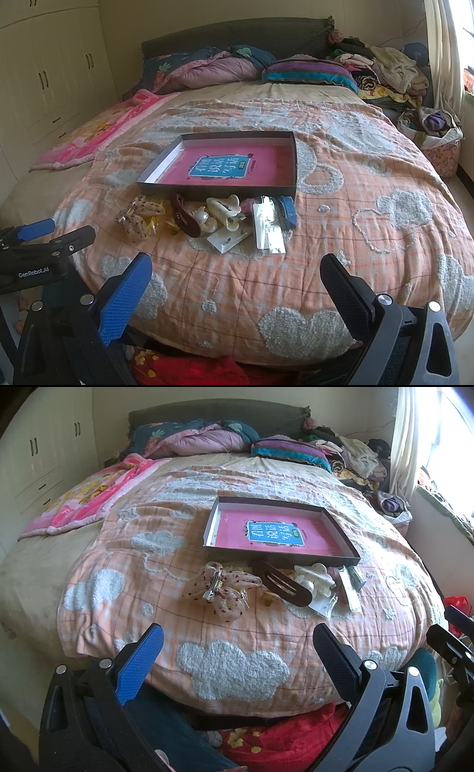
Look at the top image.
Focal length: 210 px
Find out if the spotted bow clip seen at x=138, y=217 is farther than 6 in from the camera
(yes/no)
Yes.
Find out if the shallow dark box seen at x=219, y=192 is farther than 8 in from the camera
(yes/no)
Yes.
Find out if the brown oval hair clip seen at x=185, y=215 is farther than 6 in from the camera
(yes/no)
Yes.
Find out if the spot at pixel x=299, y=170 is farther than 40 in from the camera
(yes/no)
No.
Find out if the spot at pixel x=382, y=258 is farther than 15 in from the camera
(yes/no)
No.
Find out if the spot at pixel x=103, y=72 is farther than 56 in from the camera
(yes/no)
Yes.
